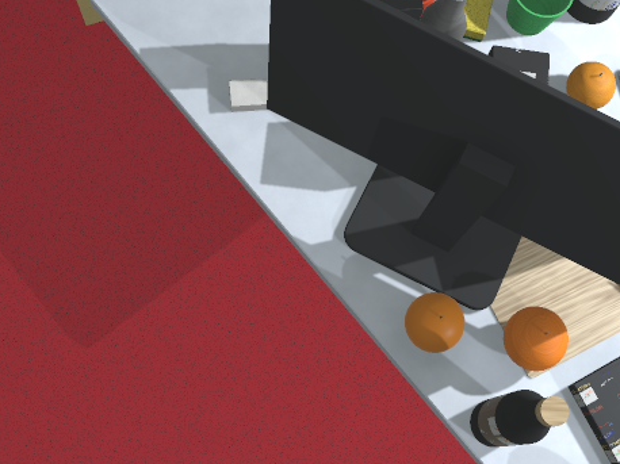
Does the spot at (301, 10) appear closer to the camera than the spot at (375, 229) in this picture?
Yes

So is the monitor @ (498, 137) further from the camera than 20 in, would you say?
Yes

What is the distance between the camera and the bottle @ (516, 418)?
Depth: 34.7 in.

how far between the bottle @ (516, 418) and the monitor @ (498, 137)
It's about 12.2 in.

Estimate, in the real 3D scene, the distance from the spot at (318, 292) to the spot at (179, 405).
Around 16.4 in, point to point.

